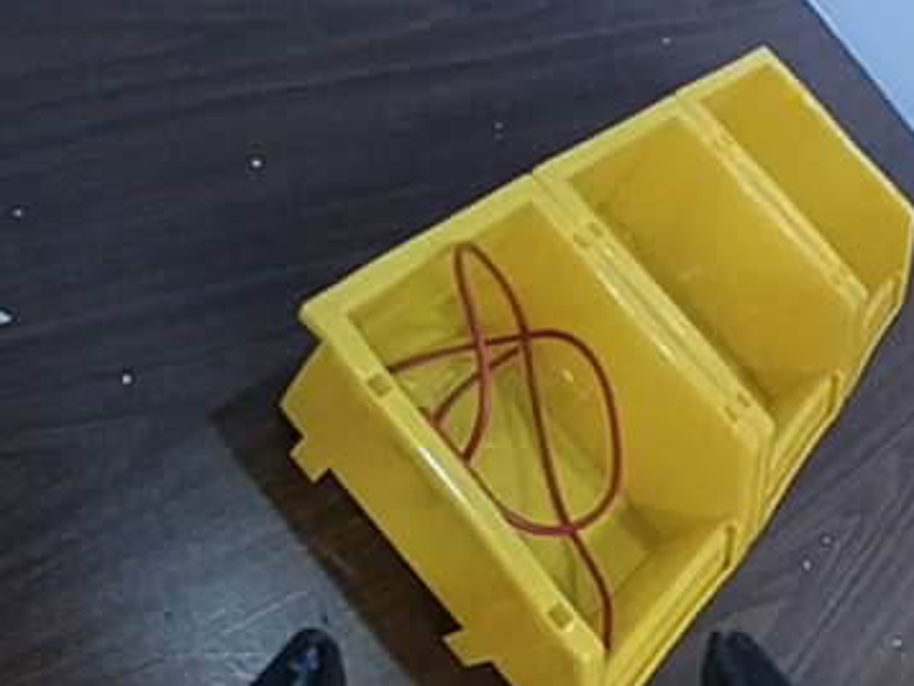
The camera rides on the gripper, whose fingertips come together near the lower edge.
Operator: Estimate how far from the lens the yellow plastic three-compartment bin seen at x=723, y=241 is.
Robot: 429 millimetres
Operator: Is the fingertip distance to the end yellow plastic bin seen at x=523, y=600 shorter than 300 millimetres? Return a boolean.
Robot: True
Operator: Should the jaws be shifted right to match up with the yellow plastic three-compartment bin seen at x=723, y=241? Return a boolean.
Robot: True
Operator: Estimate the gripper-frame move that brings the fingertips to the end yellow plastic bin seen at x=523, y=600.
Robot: Right: 1 millimetre, then down: 112 millimetres, then forward: 110 millimetres
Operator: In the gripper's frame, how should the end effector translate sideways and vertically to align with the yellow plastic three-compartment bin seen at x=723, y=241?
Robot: Right: 102 millimetres, then down: 96 millimetres
